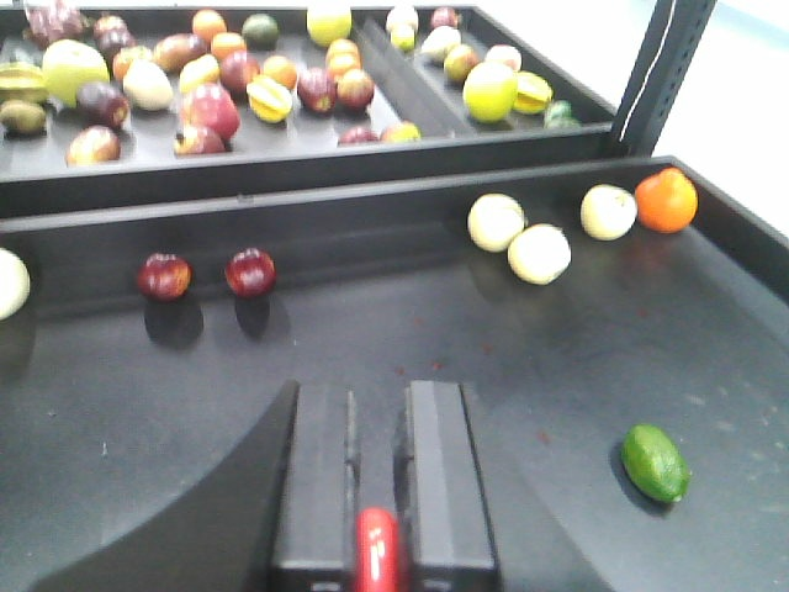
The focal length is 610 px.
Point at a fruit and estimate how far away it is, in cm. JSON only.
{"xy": [654, 461], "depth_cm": 60.5}
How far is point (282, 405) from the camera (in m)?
0.105
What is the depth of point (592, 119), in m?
1.219
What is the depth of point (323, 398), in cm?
10.5
